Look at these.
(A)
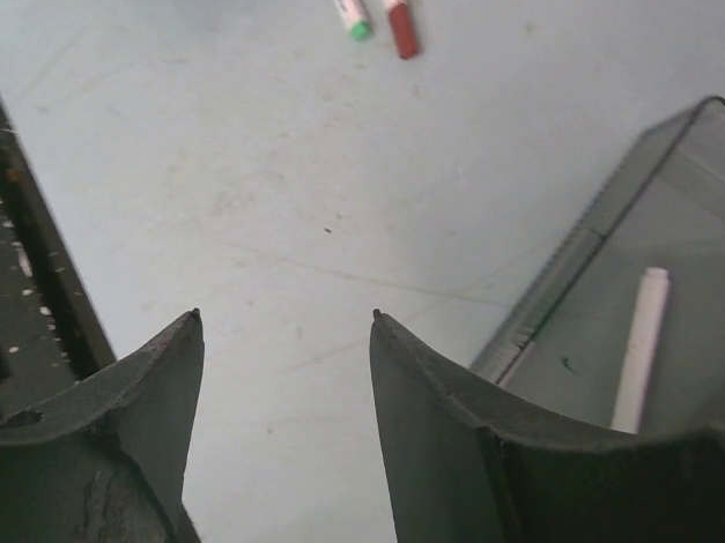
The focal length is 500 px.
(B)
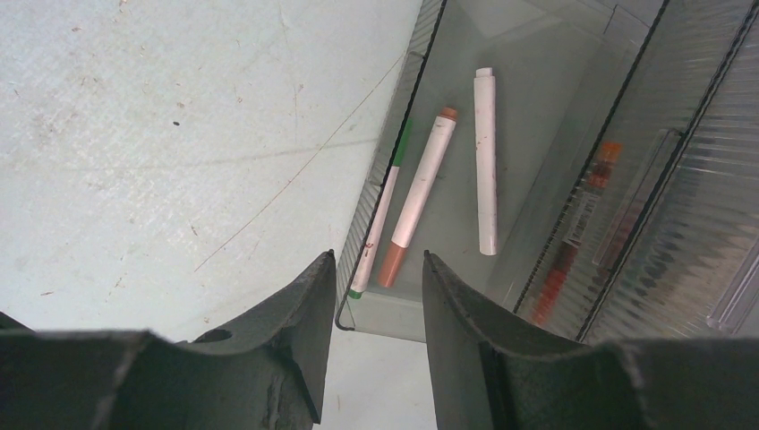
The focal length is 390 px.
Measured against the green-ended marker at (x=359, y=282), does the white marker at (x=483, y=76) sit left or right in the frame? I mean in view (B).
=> Right.
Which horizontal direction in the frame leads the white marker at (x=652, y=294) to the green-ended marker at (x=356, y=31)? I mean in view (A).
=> Left.
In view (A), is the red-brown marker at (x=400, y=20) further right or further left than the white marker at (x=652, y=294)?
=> Left.
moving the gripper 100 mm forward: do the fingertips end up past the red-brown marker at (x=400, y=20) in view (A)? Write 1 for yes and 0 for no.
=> 0
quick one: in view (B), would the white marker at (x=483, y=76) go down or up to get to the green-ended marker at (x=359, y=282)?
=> Down.
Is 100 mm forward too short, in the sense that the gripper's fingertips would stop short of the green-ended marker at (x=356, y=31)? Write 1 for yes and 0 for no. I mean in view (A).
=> 1
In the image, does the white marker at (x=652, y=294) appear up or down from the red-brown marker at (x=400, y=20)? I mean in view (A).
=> Down.
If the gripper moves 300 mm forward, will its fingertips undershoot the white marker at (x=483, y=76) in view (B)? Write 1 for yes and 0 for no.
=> 0
